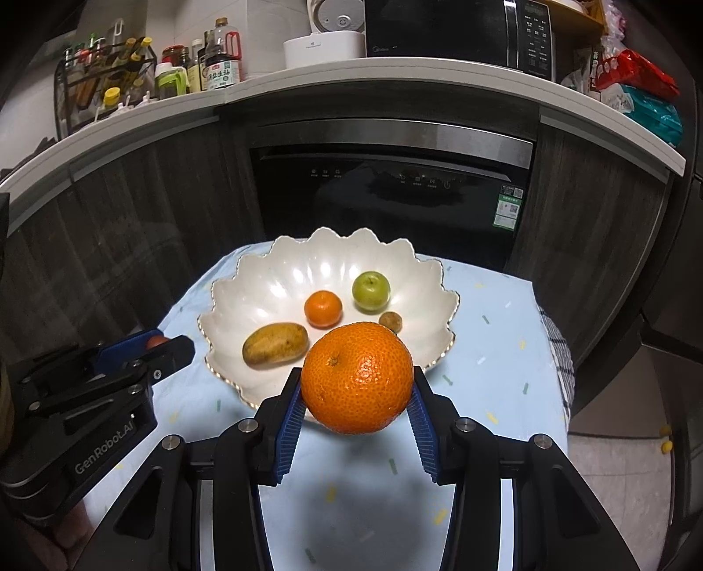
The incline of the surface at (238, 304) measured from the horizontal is 60°.
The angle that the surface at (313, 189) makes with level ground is 88°.
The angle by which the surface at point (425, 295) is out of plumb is 38°.
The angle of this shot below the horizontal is 38°.
